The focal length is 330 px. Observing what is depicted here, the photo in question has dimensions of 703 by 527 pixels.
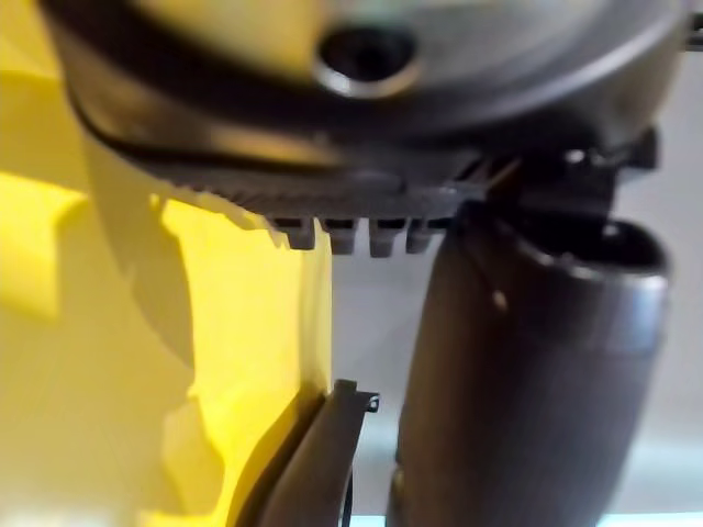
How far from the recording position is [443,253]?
64mm

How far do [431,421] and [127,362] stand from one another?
0.251 feet

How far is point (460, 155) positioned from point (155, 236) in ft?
0.28

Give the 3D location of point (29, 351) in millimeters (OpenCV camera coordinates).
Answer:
(-65, 13, 63)

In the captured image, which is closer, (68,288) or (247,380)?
(68,288)

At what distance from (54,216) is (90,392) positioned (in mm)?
39

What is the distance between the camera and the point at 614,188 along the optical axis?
0.163ft

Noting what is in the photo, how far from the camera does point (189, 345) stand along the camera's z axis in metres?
0.10

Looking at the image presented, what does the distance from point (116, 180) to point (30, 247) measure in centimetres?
2.5

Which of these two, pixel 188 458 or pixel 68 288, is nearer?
pixel 68 288

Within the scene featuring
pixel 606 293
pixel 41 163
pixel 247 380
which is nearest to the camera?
pixel 606 293

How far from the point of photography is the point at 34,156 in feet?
0.20

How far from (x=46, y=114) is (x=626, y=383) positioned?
4.41 inches

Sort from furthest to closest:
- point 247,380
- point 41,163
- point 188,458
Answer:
point 247,380 > point 188,458 > point 41,163

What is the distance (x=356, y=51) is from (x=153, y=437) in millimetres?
106

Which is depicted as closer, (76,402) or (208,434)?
(76,402)

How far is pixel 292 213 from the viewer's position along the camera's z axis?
7.7 cm

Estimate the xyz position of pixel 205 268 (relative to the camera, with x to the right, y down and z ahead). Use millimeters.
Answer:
(-55, -5, 112)

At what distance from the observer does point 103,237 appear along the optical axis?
77 mm

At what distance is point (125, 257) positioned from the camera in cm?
8.3

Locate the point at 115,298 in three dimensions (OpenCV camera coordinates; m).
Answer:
(-0.062, 0.004, 0.081)

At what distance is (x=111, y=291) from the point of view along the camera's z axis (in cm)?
7.9

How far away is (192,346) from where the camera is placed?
10.4cm
